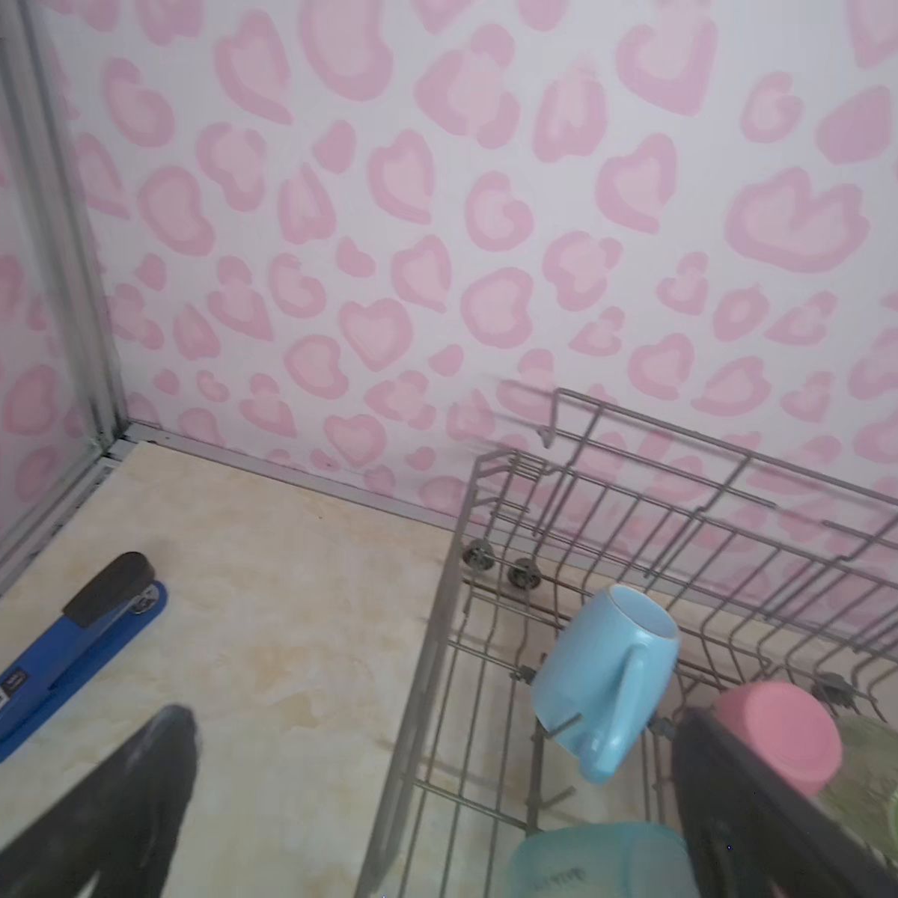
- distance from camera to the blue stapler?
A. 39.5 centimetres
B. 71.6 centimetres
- A
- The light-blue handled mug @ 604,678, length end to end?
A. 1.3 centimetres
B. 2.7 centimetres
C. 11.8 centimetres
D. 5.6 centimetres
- C
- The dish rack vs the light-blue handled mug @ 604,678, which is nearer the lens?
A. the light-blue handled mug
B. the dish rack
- A
